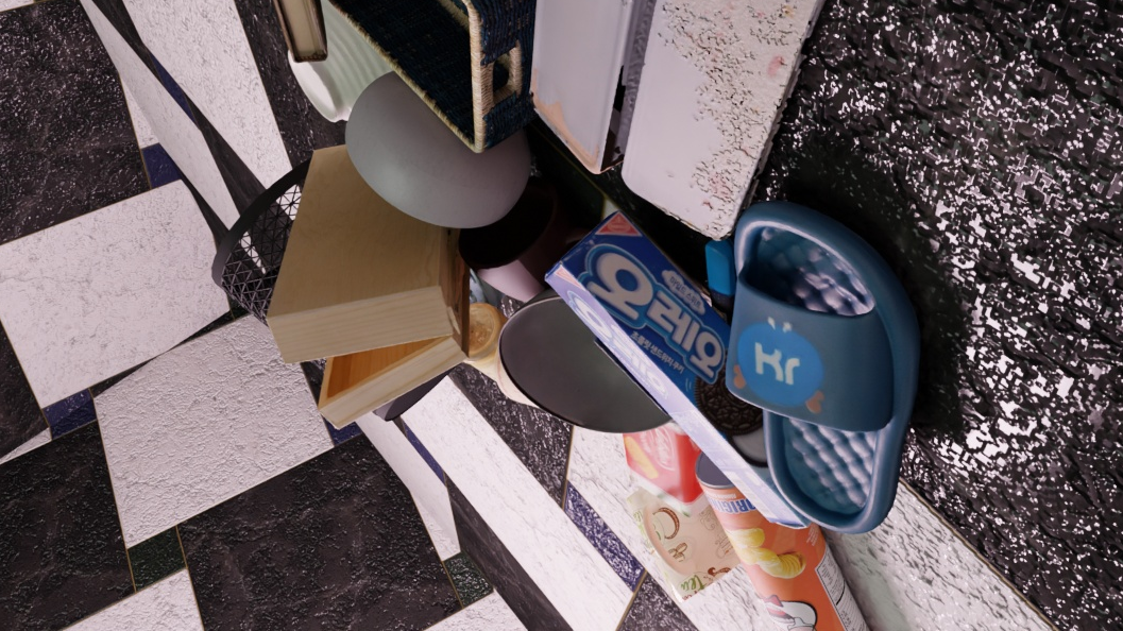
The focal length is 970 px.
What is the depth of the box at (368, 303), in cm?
78.8
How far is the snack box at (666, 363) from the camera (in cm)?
62.7
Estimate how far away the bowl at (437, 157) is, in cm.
69.5
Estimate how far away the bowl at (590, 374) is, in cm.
73.0
